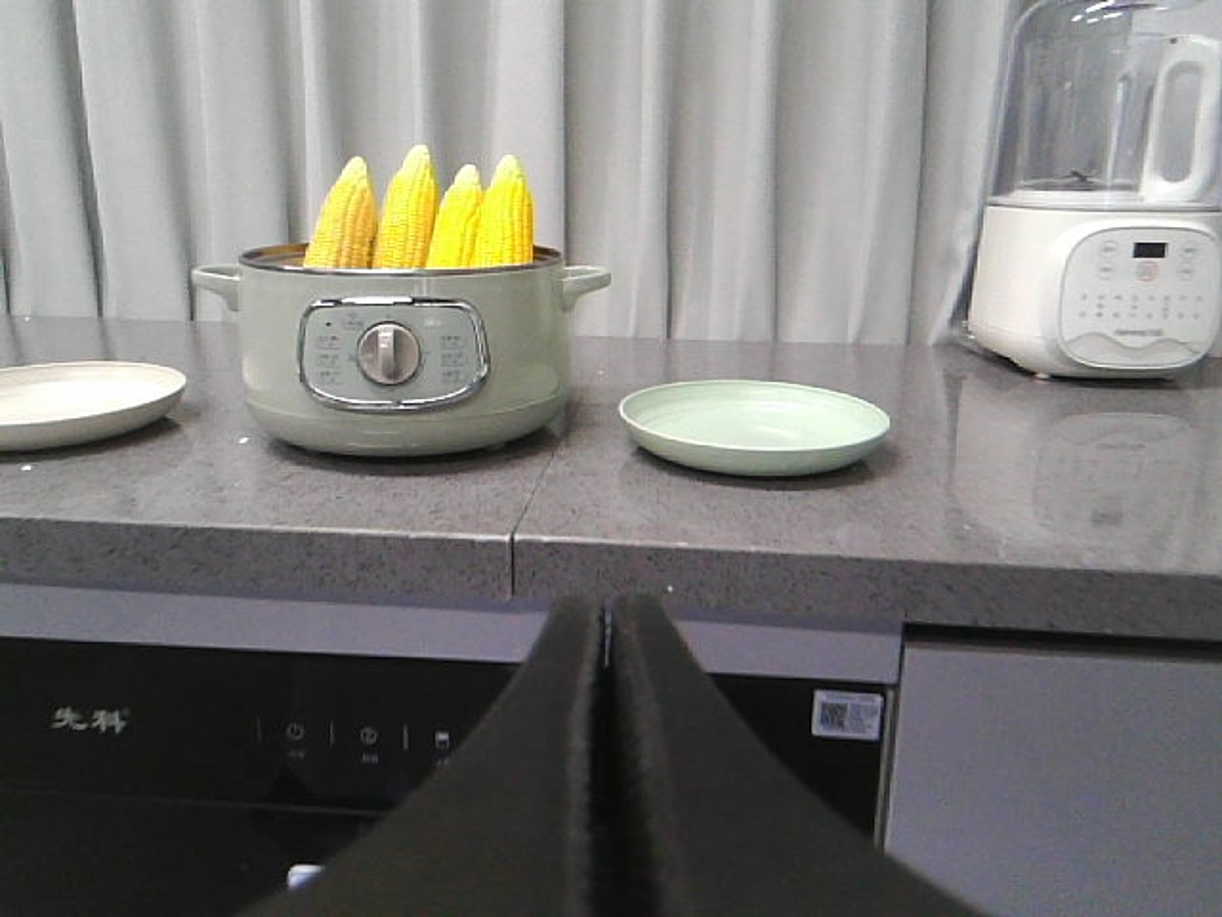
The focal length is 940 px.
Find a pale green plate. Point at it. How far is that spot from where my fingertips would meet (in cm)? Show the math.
Where the fingertips would meet: pixel (607, 665), depth ≈ 12.0 cm
Pale green plate: pixel (753, 428), depth ≈ 73.0 cm
Forward = object depth − fingertip depth = 73.0 − 12.0 = 61.0 cm
Right of the fingertips ≈ 11.3 cm
Down from the fingertips ≈ -3.1 cm
Total distance = √(forward² + right² + down²) = √(61.0² + 11.3² + (-3.1)²) = 62.1 cm
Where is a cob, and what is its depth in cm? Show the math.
Position in the image: (340, 243)
Edges: (320, 207), (375, 226)
Span in pixels = √((375 − 320)² + (226 − 207)²) = 58 px
Real span ≈ 4.4 cm
Depth = focal length × real span / span in pixels = 940 × 4.4 / 58 = 71.3 cm
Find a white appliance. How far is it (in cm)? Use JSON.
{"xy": [1096, 281], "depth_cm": 88.1}
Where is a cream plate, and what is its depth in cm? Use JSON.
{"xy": [52, 402], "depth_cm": 76.9}
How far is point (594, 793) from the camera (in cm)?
8.9
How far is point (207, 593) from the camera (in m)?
0.573
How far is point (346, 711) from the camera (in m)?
0.592
